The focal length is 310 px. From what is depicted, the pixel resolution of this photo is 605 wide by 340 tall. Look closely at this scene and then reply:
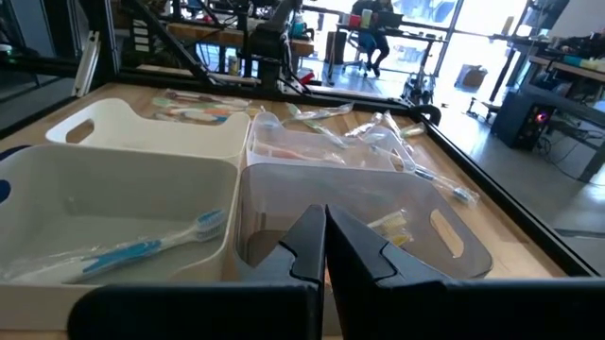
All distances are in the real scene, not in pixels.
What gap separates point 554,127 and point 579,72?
0.536 m

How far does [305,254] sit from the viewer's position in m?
0.070

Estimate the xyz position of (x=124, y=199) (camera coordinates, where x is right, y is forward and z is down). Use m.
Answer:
(-0.179, 0.313, 0.032)

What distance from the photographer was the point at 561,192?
93.10 inches

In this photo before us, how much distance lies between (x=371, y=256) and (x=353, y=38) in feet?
13.476

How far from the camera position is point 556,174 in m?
2.642

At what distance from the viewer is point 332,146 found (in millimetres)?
515

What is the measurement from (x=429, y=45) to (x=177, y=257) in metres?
4.039

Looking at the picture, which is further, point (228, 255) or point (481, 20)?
point (481, 20)

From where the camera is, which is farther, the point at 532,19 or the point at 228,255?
the point at 532,19

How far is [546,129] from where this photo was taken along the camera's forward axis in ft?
9.792

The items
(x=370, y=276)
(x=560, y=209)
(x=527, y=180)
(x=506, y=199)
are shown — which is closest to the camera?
(x=370, y=276)

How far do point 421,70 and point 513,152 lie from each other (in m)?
1.363

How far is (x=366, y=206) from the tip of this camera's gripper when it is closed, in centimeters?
24.6

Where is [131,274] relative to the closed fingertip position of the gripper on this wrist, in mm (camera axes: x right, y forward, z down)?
(-153, 151, 71)

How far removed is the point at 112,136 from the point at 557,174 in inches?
131.59

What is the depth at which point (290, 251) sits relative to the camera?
71 mm

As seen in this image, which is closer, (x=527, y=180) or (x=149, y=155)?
(x=149, y=155)

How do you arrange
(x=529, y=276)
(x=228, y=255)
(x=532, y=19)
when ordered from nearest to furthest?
(x=228, y=255) < (x=529, y=276) < (x=532, y=19)

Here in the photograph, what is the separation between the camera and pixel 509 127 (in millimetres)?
3046

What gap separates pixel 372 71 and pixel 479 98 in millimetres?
1346

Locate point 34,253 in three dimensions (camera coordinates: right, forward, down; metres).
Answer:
(-0.231, 0.266, 0.074)

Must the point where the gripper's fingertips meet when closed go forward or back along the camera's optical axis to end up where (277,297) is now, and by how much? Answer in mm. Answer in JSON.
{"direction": "back", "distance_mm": 74}

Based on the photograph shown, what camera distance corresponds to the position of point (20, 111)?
0.506 m

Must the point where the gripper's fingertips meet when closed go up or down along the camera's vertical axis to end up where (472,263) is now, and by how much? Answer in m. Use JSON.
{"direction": "down", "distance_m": 0.058}

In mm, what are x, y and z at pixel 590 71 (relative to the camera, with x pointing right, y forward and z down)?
(2465, 2593, -827)

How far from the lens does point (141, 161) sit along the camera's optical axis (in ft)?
0.976
